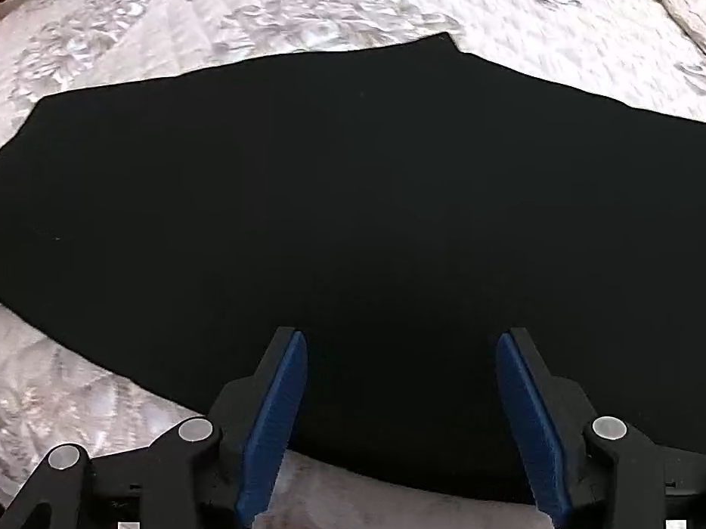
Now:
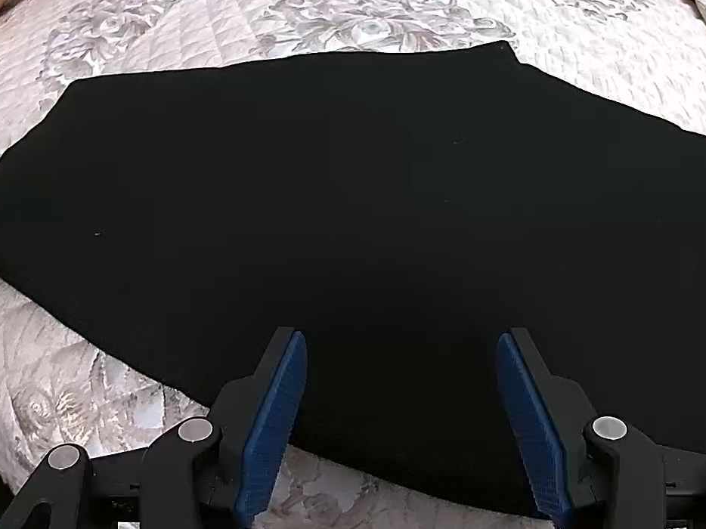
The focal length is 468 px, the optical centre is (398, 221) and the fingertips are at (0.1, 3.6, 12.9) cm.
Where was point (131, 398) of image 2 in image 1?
[86, 389]
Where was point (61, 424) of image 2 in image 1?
[27, 418]
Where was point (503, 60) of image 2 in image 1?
[445, 51]
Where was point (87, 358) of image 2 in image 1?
[48, 353]
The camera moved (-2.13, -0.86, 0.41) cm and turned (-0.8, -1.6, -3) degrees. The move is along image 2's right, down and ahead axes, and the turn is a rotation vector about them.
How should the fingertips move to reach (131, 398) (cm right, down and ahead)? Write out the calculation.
Same point in image 1: (86, 389)
Lens distortion: too large to triangulate
Estimated depth ≈ 14.4 cm
Right of the camera ≈ -9.9 cm
Down from the camera ≈ 6.6 cm
From the fingertips = (right, down, depth) − fingertips = (-9.9, 6.6, 14.4) − (0.1, 3.6, 12.9) = (-10.0, 3.0, 1.5) cm
Between the fingers? no
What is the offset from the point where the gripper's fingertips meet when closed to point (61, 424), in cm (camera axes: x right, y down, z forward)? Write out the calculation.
Same point in image 1: (27, 418)
Lens distortion: too large to triangulate
Estimated depth ≈ 13.5 cm
Right of the camera ≈ -13.3 cm
Down from the camera ≈ 8.0 cm
From the fingertips = (right, down, depth) − fingertips = (-13.3, 8.0, 13.5) − (0.1, 3.6, 12.9) = (-13.4, 4.4, 0.6) cm
Between the fingers? no
